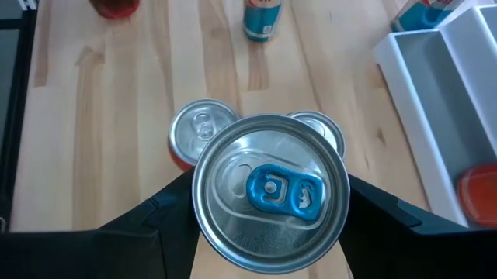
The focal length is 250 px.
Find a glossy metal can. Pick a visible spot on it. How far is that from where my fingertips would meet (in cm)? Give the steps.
Where the fingertips would meet: at (272, 181), depth: about 10.9 cm
Glossy metal can: at (206, 115), depth: about 19.5 cm
Forward = object depth - fingertip depth = 19.5 - 10.9 = 8.6 cm
Right of the fingertips: about -4.2 cm
Down from the fingertips: about -3.6 cm
Distance = sqrt(forward^2 + right^2 + down^2) = sqrt(8.6^2 + (-4.2)^2 + (-3.6)^2) = 10.2 cm
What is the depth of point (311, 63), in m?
0.35
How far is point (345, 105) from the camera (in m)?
0.34
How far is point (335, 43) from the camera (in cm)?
36.5
